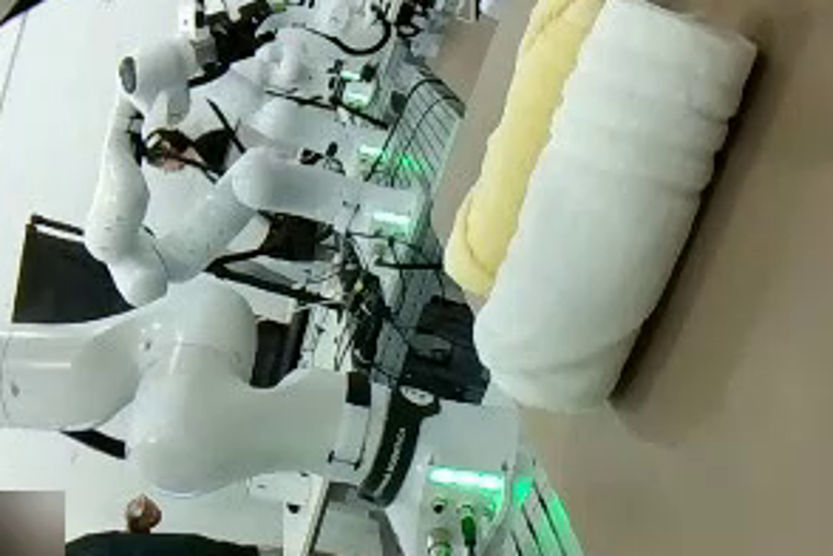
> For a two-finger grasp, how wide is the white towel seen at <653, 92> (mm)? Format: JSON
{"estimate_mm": 82}
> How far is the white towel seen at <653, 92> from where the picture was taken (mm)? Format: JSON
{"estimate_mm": 475}
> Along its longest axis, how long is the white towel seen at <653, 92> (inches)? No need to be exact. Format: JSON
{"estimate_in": 8}
